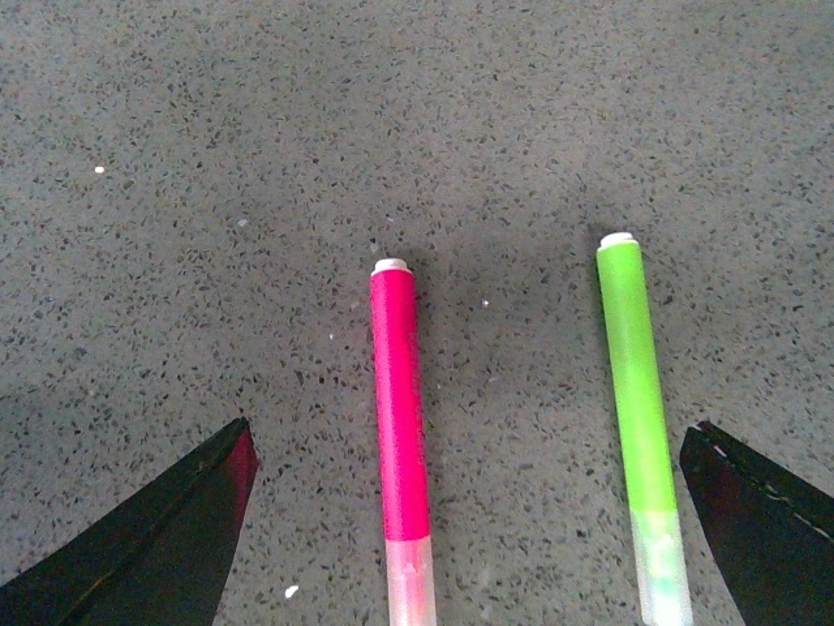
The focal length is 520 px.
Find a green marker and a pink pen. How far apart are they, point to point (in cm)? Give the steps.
Green marker: at (656, 527), depth ≈ 16.5 cm
Pink pen: at (398, 403), depth ≈ 17.5 cm
Offset in the image plane ≈ 9.1 cm
Depth offset = 17.5 - 16.5 = 1.0 cm
Distance = √(offset in the image plane² + depth offset²) = √(9.1² + 1.0²) = 9.2 cm
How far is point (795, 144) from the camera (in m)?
0.204
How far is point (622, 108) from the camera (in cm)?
21.1
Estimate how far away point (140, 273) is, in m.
0.203
